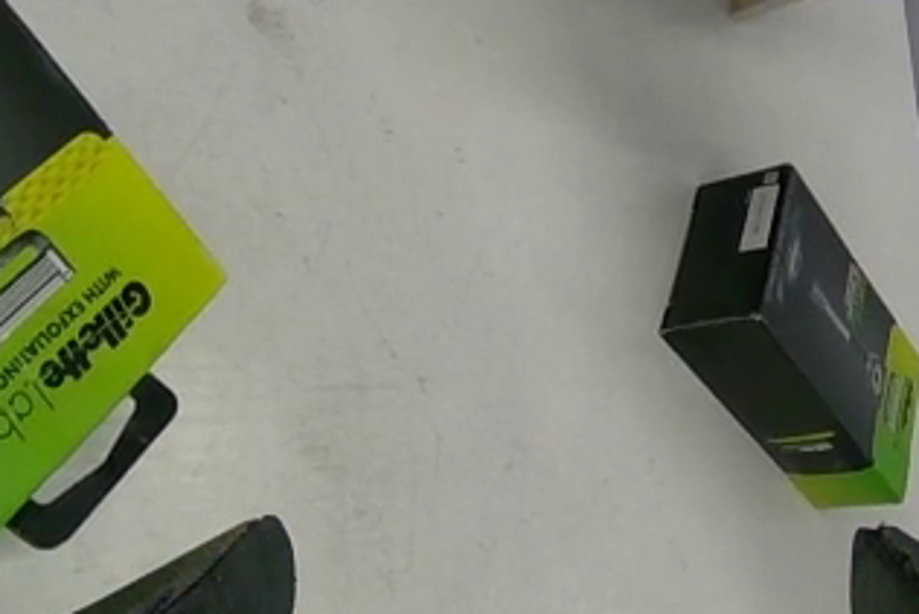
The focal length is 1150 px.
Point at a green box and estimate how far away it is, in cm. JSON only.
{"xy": [777, 318], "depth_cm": 53.5}
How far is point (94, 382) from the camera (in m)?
0.262
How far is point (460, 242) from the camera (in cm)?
44.5
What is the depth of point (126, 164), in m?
0.272
